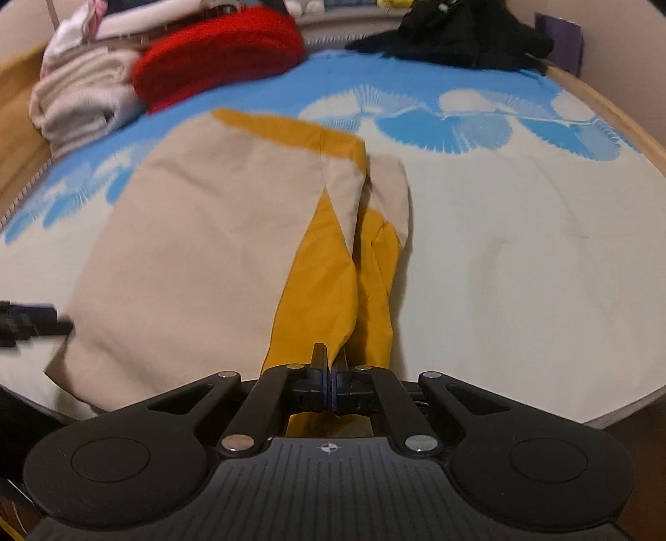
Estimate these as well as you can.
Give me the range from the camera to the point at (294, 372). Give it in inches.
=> Maybe 3.9 inches.
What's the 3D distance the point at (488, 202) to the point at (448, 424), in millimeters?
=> That's roughly 355 millimeters.
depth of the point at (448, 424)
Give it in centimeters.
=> 6.7 centimeters or so.
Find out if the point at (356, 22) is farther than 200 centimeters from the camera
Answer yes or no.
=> no
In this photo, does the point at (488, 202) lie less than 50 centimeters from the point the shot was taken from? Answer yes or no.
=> yes
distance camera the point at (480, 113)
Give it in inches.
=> That's 19.8 inches.
